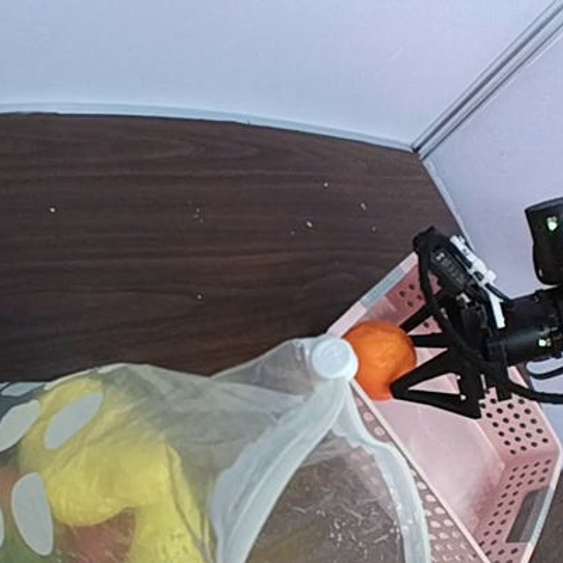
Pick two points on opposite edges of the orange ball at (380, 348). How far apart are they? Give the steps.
Real size ≈ 5.7 cm
Opposite edges: (373, 321), (391, 383)
Apparent size = √((391 − 373)² + (383 − 321)²) = 65 px
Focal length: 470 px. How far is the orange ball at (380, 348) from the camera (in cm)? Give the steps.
Depth = focal length × real size / apparent size = 470 × 5.7 / 65 = 41.2 cm
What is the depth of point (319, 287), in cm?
48.3
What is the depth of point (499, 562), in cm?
36.5
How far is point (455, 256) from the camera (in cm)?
32.4
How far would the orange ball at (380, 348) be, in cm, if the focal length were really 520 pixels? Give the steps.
Depth = focal length × real size / apparent size = 520 × 5.7 / 65 = 45.6 cm
